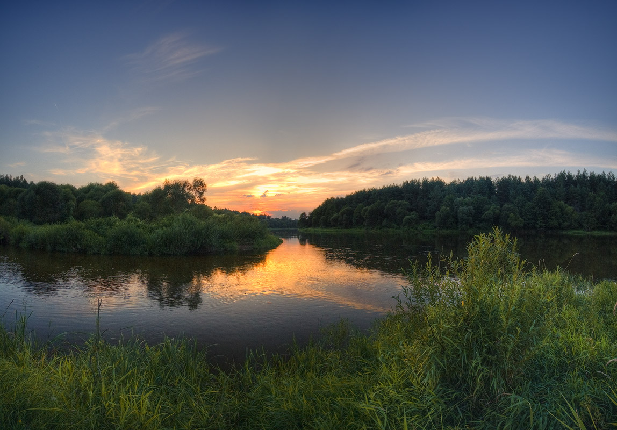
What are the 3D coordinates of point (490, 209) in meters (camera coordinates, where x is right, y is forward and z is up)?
(38.04, 68.69, 1.18)

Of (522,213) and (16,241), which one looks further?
(522,213)

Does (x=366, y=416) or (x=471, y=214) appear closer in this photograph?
(x=366, y=416)

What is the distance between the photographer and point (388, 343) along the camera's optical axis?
5.91 m

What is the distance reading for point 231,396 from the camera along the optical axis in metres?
4.75

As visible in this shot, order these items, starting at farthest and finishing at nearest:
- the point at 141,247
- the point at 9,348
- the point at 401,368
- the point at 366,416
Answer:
the point at 141,247
the point at 9,348
the point at 401,368
the point at 366,416

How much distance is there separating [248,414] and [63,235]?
29.8m

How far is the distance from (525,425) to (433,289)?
199cm

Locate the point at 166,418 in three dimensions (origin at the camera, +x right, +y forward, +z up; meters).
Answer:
(-1.76, 4.07, -2.52)

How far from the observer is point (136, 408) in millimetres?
3830

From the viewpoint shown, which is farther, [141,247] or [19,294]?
[141,247]

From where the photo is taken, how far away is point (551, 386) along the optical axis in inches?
167

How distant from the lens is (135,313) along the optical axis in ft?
36.1

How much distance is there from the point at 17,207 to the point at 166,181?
793 inches

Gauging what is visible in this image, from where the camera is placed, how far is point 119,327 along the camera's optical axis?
9.60 meters

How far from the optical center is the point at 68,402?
392cm

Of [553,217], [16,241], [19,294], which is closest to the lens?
[19,294]

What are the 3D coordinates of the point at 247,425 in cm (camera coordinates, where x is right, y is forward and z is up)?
(-77, 417, -267)

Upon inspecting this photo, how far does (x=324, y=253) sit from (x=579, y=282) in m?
22.2

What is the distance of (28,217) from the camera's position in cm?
4569

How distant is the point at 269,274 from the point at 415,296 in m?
15.0

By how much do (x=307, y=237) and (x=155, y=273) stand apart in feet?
191

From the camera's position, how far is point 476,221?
71.8 metres
